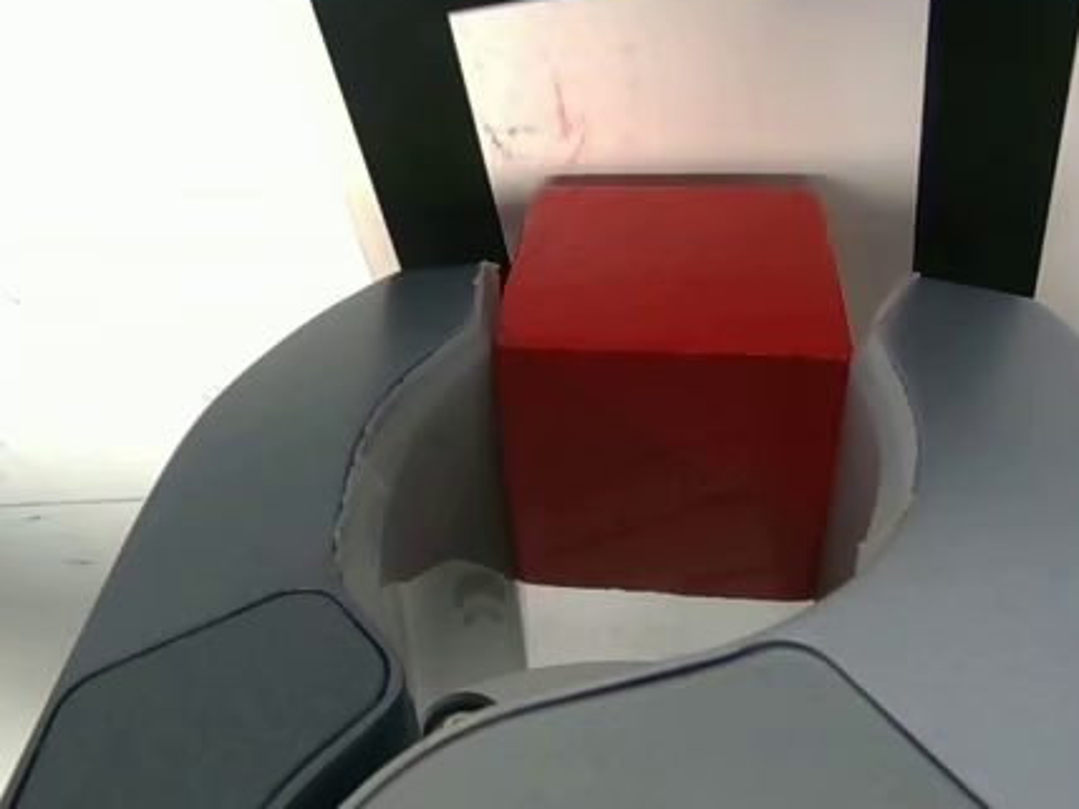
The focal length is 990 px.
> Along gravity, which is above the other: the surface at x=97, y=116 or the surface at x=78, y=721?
The surface at x=78, y=721.
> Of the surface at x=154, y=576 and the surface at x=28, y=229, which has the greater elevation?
The surface at x=154, y=576.
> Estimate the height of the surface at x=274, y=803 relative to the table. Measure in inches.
4 inches.
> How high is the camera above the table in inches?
5 inches.
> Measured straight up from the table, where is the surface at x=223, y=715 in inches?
4 inches.
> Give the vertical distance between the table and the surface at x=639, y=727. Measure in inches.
4 inches.
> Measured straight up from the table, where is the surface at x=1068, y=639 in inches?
4 inches.
